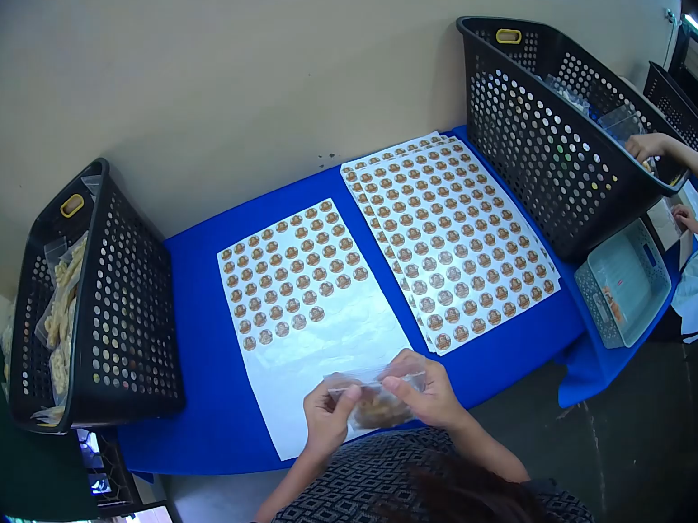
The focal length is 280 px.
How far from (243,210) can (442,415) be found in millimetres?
617

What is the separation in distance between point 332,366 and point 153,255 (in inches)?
18.86

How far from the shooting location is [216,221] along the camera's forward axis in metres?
0.639

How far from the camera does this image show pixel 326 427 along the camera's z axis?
25.5 centimetres

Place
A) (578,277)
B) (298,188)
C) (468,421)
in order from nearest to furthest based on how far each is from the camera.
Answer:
(468,421) < (578,277) < (298,188)

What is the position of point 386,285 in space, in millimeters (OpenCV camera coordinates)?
(74, 47, 546)

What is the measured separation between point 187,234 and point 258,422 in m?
0.487

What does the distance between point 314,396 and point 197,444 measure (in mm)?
433

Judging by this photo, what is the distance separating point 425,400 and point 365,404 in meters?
0.075

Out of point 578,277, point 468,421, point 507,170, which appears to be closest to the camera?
point 468,421

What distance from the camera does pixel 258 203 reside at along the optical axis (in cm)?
65.9

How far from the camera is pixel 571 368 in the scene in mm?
497

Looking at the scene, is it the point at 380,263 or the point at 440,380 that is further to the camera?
the point at 380,263

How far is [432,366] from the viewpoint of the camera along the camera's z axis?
0.262 meters

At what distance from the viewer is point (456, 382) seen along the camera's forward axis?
17.54 inches

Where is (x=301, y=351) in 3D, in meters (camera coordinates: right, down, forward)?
(-0.092, 0.177, 0.516)

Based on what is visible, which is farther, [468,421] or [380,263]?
[380,263]

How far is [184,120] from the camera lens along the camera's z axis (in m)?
0.500

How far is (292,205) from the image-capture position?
66.4cm

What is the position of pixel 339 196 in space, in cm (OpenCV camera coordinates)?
(-2.2, -15.7, 65.9)

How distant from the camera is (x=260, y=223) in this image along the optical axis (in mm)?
652

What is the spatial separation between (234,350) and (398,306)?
0.349 m

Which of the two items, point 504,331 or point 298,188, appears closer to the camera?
point 504,331
